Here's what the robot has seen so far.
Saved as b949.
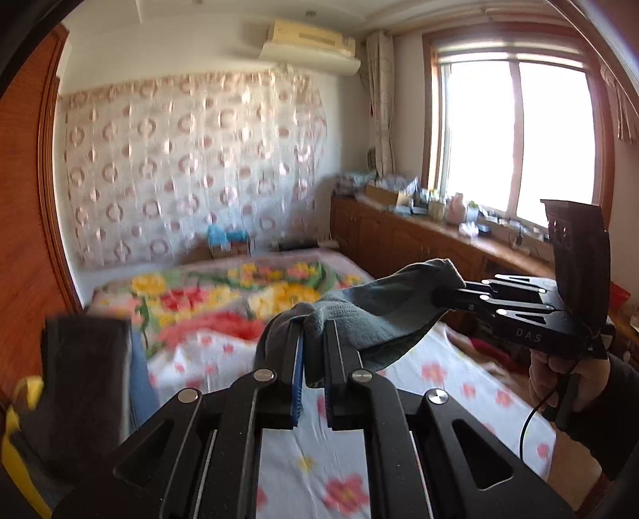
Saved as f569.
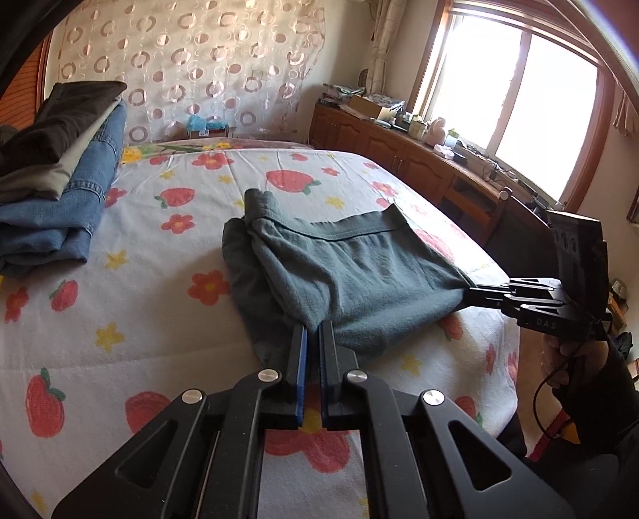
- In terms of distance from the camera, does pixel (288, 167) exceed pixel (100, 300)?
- yes
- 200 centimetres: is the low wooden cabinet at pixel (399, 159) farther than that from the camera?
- no
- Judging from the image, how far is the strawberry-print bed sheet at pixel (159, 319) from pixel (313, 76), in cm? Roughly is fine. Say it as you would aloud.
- two hundred twenty-three centimetres
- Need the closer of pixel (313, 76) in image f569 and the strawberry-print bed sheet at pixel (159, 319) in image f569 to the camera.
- the strawberry-print bed sheet at pixel (159, 319) in image f569
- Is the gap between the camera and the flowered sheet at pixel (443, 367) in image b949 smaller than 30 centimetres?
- no
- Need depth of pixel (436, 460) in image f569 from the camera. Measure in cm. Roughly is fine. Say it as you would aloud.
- four centimetres
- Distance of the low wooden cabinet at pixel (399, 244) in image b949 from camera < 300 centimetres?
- yes
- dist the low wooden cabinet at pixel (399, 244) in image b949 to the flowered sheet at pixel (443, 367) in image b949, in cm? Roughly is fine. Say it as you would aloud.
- one hundred thirty-five centimetres
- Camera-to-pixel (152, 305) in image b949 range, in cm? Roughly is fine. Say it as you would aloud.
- eighty-five centimetres
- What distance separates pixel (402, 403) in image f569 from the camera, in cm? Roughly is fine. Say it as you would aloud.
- seven centimetres
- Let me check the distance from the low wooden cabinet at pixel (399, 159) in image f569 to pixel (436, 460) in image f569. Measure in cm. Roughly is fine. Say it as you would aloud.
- one hundred sixty-two centimetres
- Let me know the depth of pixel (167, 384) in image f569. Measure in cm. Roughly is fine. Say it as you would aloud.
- twelve centimetres
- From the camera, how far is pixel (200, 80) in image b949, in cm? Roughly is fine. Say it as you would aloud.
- one hundred twenty-eight centimetres
